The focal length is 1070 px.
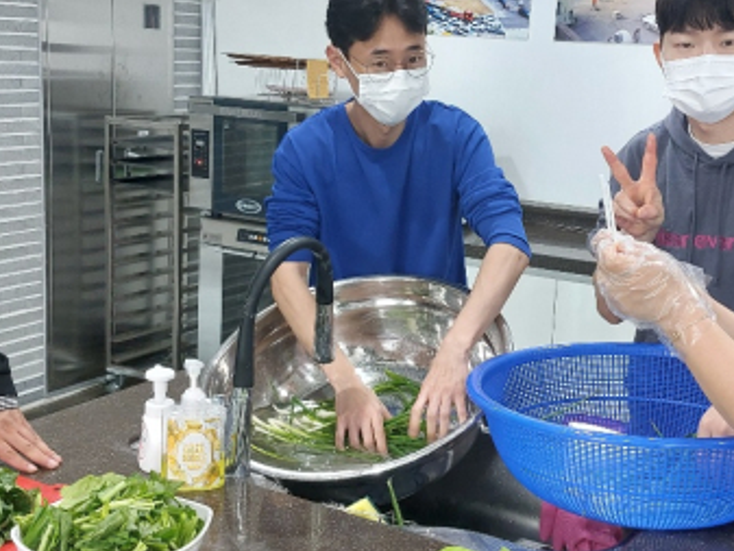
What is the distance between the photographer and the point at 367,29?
229 centimetres

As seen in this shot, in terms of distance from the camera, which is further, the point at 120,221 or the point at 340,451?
the point at 120,221

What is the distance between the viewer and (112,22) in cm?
484

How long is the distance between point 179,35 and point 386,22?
3.12 meters

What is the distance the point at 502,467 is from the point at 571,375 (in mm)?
222

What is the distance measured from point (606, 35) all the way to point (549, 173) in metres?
0.58

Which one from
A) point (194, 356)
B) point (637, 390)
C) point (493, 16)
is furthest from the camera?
point (194, 356)

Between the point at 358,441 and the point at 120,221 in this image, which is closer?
the point at 358,441

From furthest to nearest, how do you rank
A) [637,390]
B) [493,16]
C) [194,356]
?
[194,356] → [493,16] → [637,390]

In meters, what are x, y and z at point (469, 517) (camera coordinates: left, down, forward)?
(-0.19, 0.44, 1.96)

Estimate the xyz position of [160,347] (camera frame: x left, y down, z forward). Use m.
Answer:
(1.04, 0.36, 5.40)

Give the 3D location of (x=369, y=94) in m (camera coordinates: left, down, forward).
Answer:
(0.00, -0.39, 2.32)

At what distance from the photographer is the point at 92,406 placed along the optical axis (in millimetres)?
2139

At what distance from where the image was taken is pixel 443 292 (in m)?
2.34

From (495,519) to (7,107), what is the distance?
325cm

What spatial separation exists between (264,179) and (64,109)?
93cm

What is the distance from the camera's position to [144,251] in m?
5.20

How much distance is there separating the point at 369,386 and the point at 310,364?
0.20 meters

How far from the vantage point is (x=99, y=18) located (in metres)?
4.77

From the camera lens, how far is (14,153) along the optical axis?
450cm

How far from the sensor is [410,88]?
231 centimetres

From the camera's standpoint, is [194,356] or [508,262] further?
[194,356]

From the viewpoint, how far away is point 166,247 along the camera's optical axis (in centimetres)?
531
